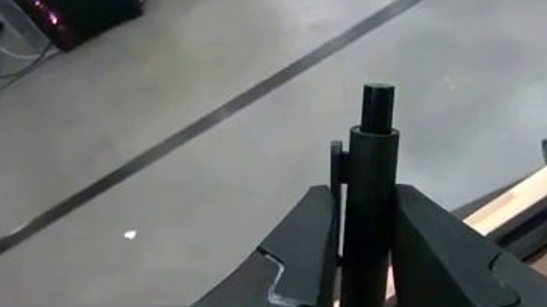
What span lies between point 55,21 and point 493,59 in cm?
200.9

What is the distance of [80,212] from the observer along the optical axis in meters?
1.845

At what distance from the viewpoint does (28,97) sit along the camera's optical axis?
8.178 ft

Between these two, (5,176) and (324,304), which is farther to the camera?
(5,176)

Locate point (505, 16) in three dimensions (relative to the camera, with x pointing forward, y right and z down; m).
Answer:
(1.572, 0.767, -0.452)

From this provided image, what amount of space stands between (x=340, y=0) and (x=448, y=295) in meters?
2.029

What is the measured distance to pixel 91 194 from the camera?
1.890m

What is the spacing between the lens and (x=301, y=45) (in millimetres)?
1906

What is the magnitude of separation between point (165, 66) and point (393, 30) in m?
0.987

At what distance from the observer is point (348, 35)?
1840mm

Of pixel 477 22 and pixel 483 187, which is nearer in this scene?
pixel 483 187

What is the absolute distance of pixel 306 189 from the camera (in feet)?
4.893

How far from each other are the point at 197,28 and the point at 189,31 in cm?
3.9

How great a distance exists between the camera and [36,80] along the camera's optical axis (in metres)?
2.572

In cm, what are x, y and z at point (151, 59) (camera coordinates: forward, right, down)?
(226.7, -52.8, -41.4)

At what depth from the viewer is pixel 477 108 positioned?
140.5 centimetres

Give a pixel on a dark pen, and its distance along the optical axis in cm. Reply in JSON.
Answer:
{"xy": [367, 229], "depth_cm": 10.3}

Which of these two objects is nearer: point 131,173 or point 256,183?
point 256,183
